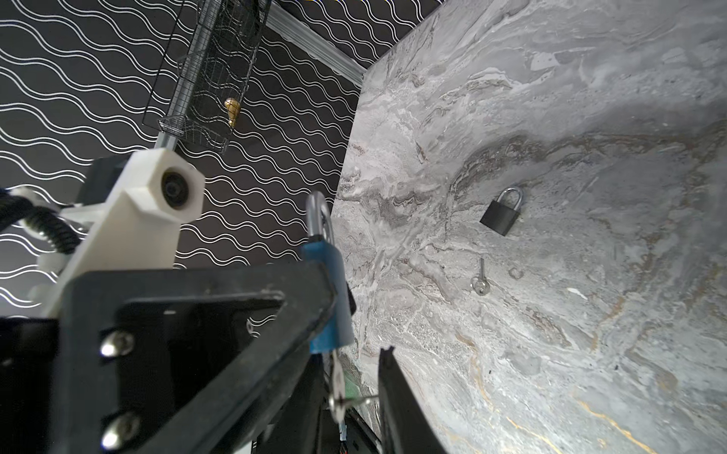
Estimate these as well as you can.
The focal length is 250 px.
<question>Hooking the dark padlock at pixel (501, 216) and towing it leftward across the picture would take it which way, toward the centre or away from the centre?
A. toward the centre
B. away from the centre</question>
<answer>A</answer>
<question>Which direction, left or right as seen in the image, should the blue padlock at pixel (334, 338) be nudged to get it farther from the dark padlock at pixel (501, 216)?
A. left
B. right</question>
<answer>A</answer>
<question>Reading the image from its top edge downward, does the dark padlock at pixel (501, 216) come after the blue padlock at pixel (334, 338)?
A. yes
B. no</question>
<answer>B</answer>
